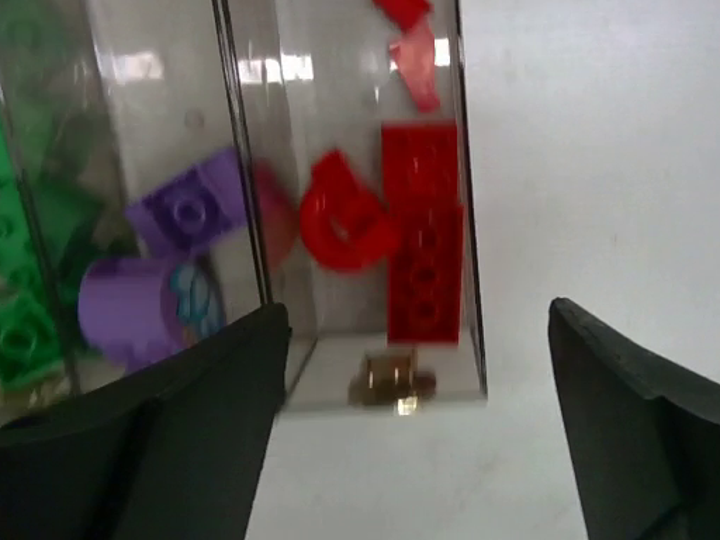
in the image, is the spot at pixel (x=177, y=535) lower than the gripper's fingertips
Yes.
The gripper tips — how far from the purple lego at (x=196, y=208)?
Approximately 13 centimetres.
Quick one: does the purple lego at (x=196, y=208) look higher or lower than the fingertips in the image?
Higher.
